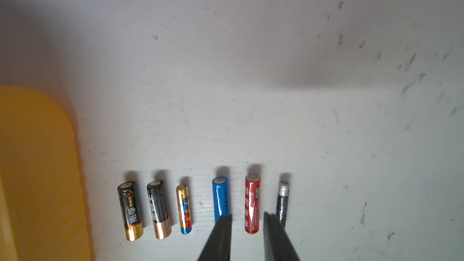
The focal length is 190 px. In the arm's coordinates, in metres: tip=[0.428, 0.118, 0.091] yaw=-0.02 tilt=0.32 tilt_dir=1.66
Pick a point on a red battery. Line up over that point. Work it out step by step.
Red battery: pixel (253, 178)
Spot straight below the gripper: (247, 163)
Gap right in the image ≈ 0.004 m
Gap up in the image ≈ -0.010 m
Image right, in the arm's axes = (cos(yaw), sin(yaw)) = (cos(-0.02), sin(-0.02)) = (1.000, -0.020)
Image up, in the arm's axes = (-sin(yaw), cos(yaw)) = (0.020, 1.000)
Move = gap right * image right + gap up * image up = 0.004 * (1.000, -0.020) + (-0.010) * (0.020, 1.000) = (0.004, -0.010) m
Target = tip + move = (0.428, 0.118) + (0.004, -0.010) = (0.432, 0.108) m
Distance to move = sqrt(0.004^2 + (-0.010)^2) = 0.011 m
Lined up before moving (within 0.02 m)? 0.011 < 0.02, so yes
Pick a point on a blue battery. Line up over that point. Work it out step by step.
Blue battery: pixel (221, 181)
Spot straight below the gripper: (247, 163)
Gap right in the image ≈ -0.023 m
Gap up in the image ≈ -0.012 m
Image right, in the arm's axes = (cos(yaw), sin(yaw)) = (cos(-0.02), sin(-0.02)) = (1.000, -0.020)
Image up, in the arm's axes = (-sin(yaw), cos(yaw)) = (0.020, 1.000)
Move = gap right * image right + gap up * image up = -0.023 * (1.000, -0.020) + (-0.012) * (0.020, 1.000) = (-0.023, -0.012) m
Target = tip + move = (0.428, 0.118) + (-0.023, -0.012) = (0.405, 0.106) m
Distance to move = sqrt((-0.023)^2 + (-0.012)^2) = 0.026 m
Lined up before moving (within 0.02 m)? 0.026 >= 0.02, so no
